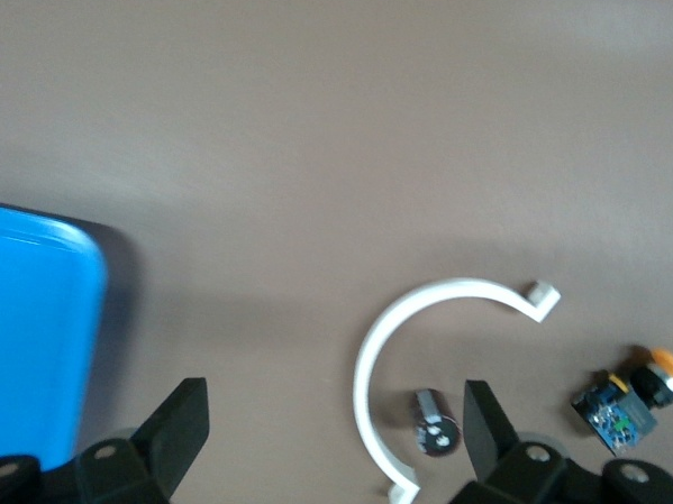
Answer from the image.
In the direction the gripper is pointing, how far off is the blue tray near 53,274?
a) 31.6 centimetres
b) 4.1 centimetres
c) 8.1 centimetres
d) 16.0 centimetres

d

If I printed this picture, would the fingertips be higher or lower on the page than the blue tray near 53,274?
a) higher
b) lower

b

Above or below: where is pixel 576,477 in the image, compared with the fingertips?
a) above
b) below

b

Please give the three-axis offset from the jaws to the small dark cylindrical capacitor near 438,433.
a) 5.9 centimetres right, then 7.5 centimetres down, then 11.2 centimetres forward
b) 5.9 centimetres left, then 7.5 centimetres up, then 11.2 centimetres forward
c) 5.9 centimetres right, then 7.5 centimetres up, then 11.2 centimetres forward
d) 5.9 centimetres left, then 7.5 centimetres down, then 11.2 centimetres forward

a

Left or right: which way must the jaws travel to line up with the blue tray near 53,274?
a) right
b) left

b

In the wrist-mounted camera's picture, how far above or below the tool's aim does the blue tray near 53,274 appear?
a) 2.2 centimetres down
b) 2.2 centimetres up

b

